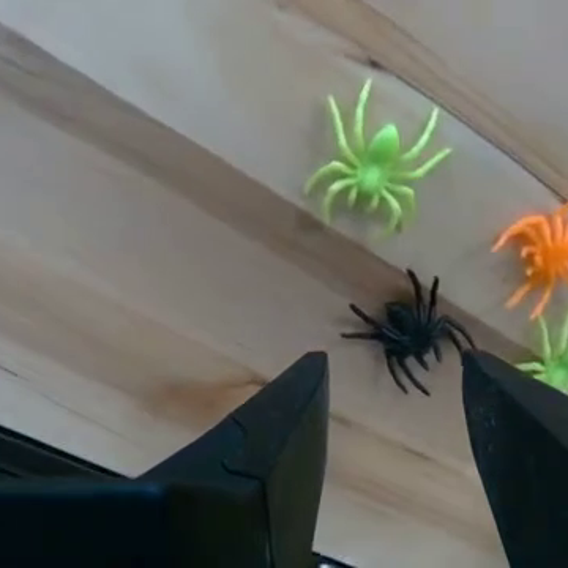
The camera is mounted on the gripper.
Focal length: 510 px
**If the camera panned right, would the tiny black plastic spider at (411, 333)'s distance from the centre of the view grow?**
no

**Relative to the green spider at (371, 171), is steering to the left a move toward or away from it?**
away from

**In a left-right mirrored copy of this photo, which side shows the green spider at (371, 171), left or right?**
left

